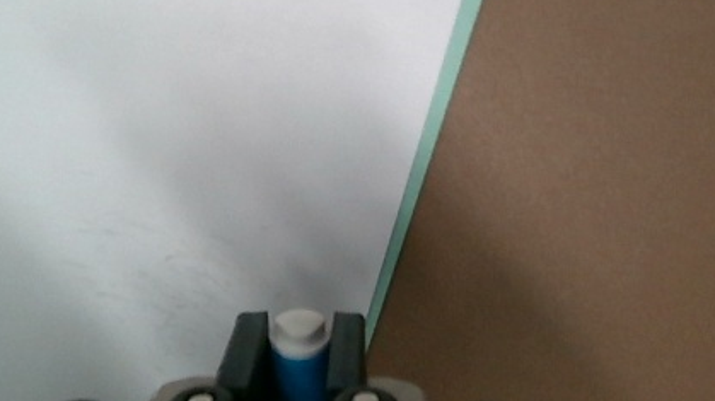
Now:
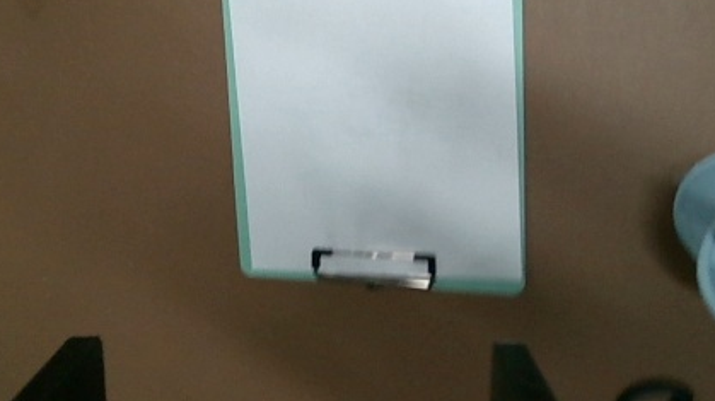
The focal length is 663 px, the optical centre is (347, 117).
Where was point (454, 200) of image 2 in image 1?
out of view
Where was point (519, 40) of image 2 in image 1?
[398, 234]
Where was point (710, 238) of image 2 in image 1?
out of view
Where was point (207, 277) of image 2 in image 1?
out of view
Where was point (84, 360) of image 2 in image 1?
on the gripper
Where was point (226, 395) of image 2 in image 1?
out of view
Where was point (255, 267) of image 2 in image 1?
out of view
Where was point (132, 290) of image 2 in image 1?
out of view
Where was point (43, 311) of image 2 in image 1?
out of view
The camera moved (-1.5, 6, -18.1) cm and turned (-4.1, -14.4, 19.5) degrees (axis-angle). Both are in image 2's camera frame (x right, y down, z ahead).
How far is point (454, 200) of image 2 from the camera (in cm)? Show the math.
In image 1: out of view, so can't triangulate
Depth ≈ 47.2 cm
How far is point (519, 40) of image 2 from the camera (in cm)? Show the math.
In image 1: (398, 234)
Lens distortion: small
With the camera's turn undone = (398, 234) rotated by (4.1, 14.4, -19.5) degrees = (599, 138)
Shift in y = 138 - 40 = 98 px
Pixels from centre = 138 - 117 = 21 px
Depth = (focal length · move down - pixels from centre · move ahead) / shift = (663 · 6 - 21 · (-18.1)) / 98 = (3978 - (-380.1)) / 98 = 4358.1 / 98 = 44.5 cm
